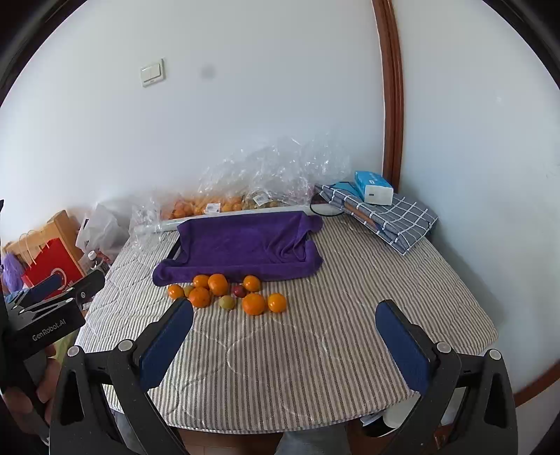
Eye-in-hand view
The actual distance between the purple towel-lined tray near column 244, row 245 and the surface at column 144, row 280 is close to 27.4 cm.
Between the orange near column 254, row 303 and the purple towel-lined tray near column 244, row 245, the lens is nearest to the orange.
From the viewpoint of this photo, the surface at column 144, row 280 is 44.1 cm away.
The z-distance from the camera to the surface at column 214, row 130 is 61.0 cm.
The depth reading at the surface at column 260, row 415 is 21.4 cm.
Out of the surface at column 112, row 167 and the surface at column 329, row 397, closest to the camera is the surface at column 329, row 397.
